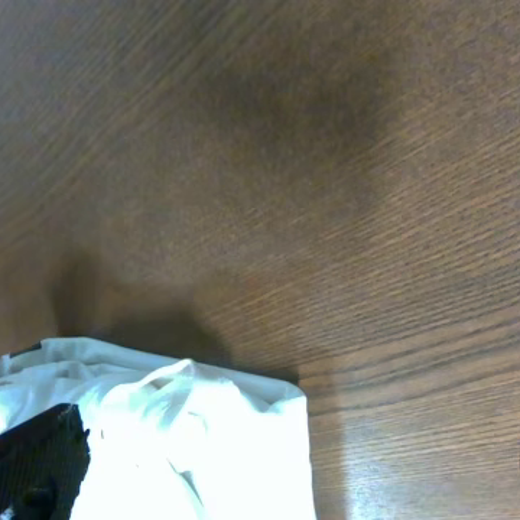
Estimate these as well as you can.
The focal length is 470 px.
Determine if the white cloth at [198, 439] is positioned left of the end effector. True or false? True
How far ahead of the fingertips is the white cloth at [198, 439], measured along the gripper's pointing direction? 91 millimetres or so.
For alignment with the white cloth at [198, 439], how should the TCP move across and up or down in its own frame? You'd move 50 millimetres to the left and 96 millimetres down.
